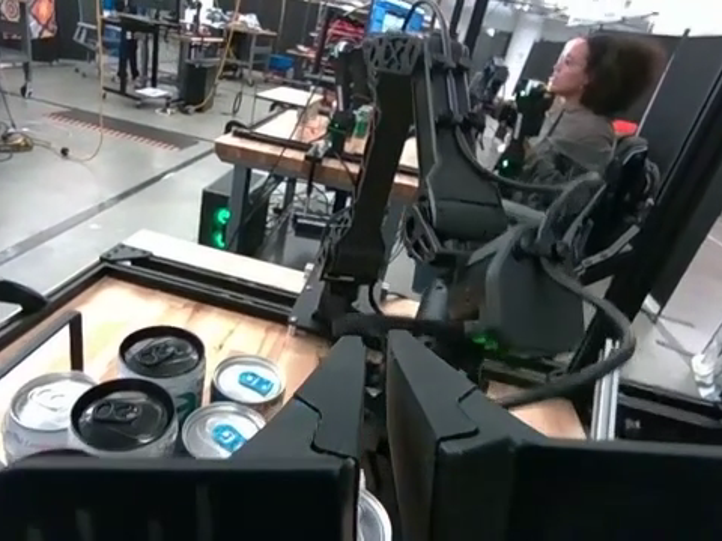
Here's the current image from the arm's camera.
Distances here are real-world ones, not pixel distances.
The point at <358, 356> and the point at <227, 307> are 685 mm apart.
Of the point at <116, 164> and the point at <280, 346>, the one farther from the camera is the point at <116, 164>.
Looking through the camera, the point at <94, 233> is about 2797 mm away.
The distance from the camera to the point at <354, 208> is 629 mm.
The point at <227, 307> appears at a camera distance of 743 mm.
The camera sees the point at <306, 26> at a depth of 4956 mm.
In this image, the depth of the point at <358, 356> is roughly 92 mm.
